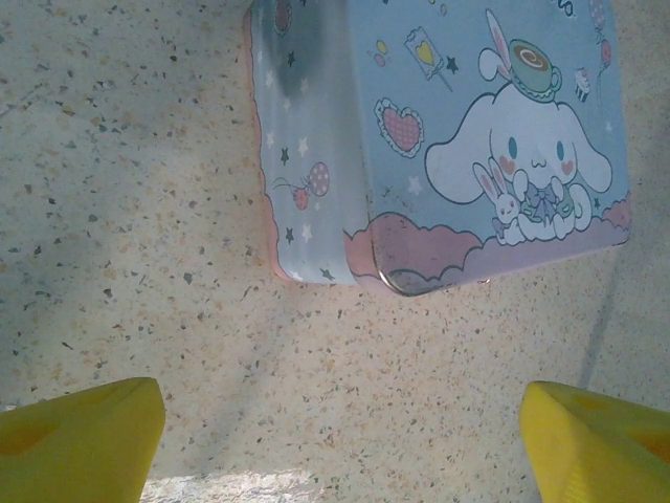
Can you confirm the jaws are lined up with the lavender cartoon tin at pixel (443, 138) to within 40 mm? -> nope
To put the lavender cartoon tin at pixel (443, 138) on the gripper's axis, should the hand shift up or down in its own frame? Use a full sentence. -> To aim directly at the lavender cartoon tin at pixel (443, 138), the end effector must shift, in its own frame, up.
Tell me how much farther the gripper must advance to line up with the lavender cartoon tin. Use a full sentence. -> The gripper's remaining advance to be level with the lavender cartoon tin is 66 mm.
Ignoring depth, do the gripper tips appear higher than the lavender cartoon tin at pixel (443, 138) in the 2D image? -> Nope.
